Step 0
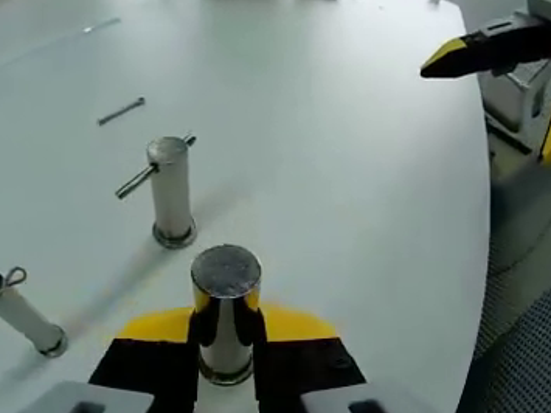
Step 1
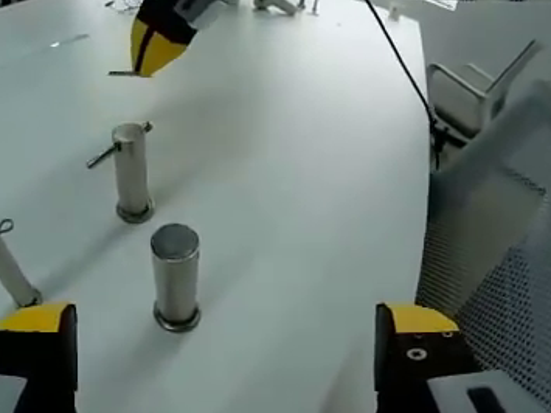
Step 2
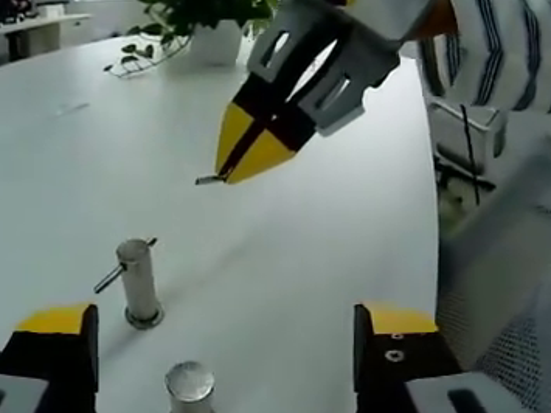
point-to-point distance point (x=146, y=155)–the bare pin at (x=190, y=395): 32 cm
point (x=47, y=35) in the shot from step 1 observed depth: 44 cm
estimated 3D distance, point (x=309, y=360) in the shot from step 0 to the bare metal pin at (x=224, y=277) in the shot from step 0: 3 cm
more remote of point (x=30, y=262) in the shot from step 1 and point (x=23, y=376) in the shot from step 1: point (x=30, y=262) in the shot from step 1
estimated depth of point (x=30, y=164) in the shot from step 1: 22 cm
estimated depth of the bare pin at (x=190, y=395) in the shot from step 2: 11 cm
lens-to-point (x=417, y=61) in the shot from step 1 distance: 72 cm
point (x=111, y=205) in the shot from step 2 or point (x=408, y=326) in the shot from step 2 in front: point (x=408, y=326) in the shot from step 2
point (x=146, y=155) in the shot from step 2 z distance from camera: 38 cm
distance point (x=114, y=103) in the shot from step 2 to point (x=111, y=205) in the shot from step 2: 31 cm
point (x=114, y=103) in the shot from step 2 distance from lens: 51 cm
